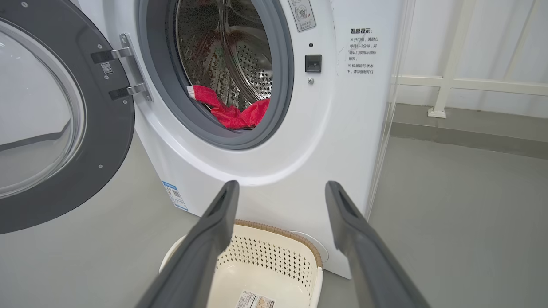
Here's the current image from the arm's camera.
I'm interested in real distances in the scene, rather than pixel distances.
[request] What distance separates the spot at pixel x=431, y=269 from the spot at pixel x=167, y=95?
[reply] 70.9 cm
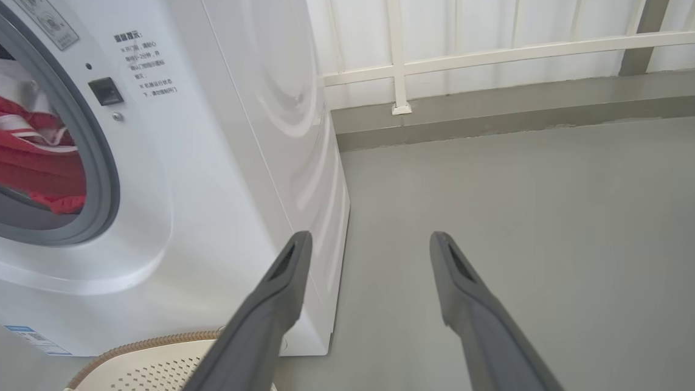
[request] What distance separates the spot at pixel x=63, y=304 from the spot at pixel x=650, y=257?
[reply] 100.2 cm
